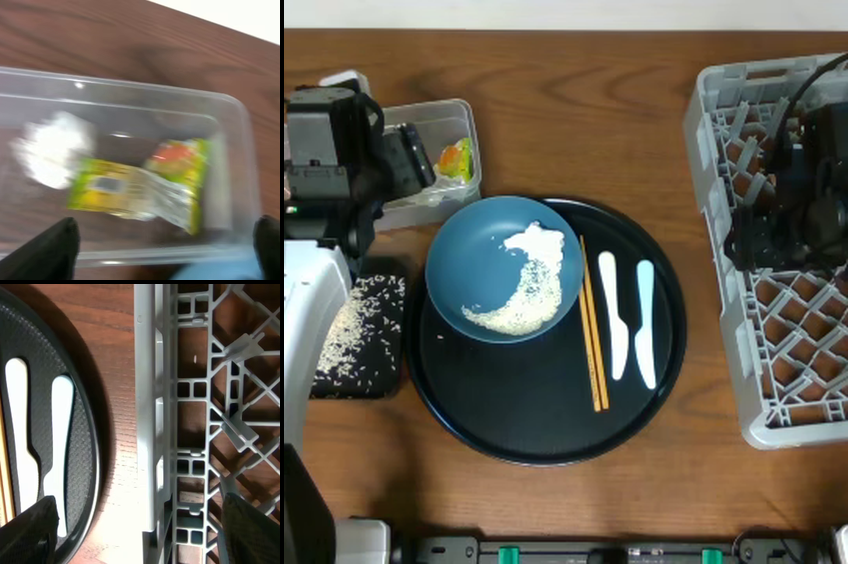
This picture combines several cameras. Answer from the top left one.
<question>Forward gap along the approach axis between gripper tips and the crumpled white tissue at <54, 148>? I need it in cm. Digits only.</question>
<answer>15.0</answer>
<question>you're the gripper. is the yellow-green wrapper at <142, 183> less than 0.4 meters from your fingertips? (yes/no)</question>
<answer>yes</answer>
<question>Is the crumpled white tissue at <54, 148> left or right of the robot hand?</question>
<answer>left</answer>
